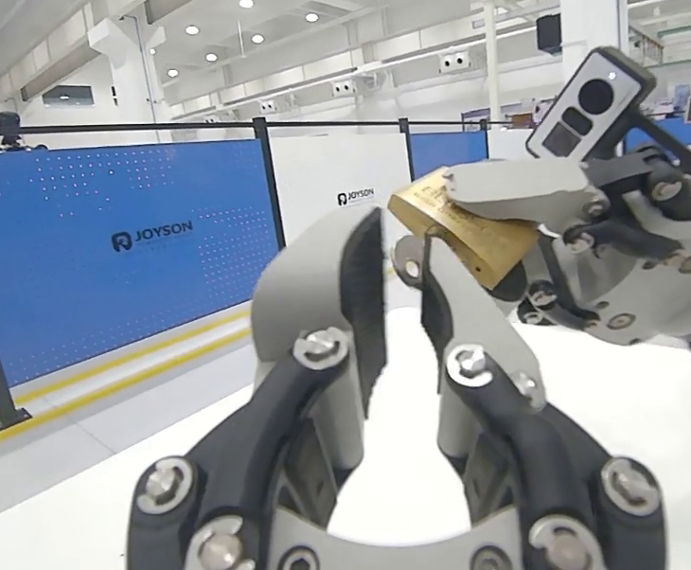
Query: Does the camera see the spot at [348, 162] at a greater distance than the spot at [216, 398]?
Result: Yes
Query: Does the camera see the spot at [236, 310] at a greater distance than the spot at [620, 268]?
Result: Yes
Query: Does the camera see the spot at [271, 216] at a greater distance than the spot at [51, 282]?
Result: Yes
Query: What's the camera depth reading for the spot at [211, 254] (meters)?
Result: 2.50 m
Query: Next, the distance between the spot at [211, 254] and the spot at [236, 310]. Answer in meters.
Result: 0.35 m
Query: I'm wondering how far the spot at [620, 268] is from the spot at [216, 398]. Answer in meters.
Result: 1.88 m
